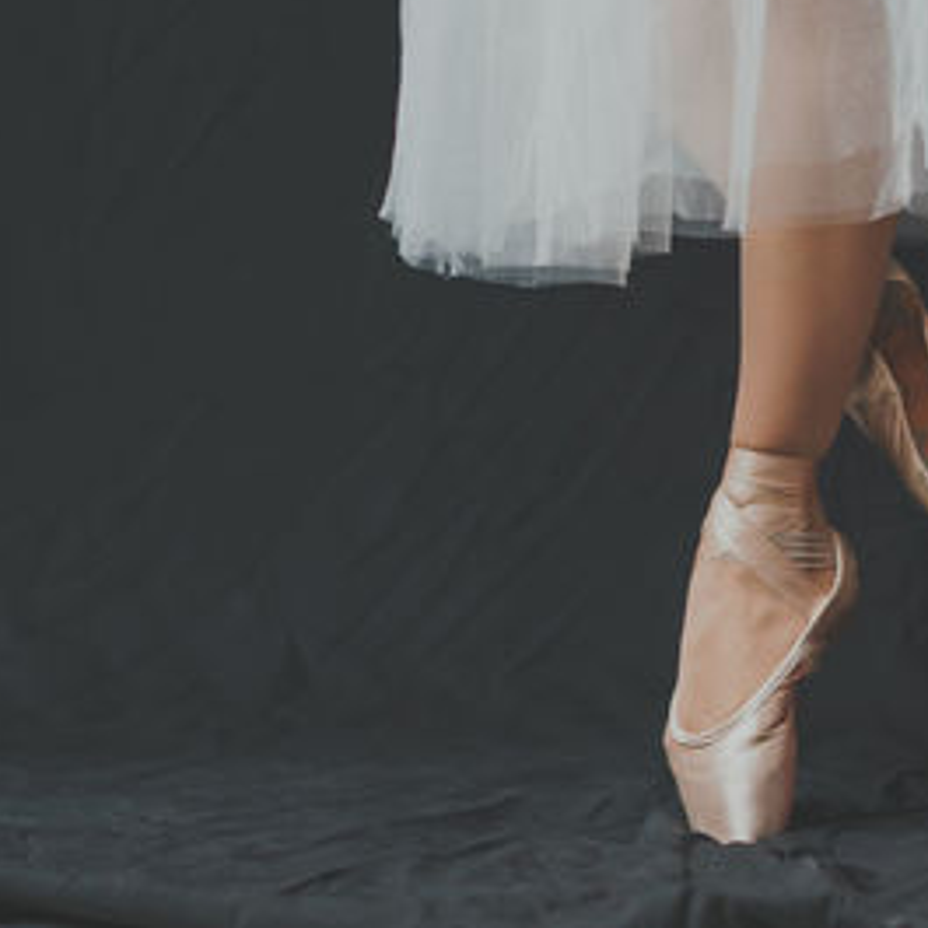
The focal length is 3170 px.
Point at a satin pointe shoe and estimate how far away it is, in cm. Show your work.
Position in the image: (758, 646)
Edges: (723, 842), (786, 456)
Size in pixels = √((786 − 723)² + (842 − 456)²) = 391 px
True size ≈ 27.0 cm
Depth = focal length × true size / size in pixels = 3170 × 27.0 / 391 = 218.9 cm
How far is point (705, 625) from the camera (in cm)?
220.4
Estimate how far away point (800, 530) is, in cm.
220.5
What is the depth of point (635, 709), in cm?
271.2
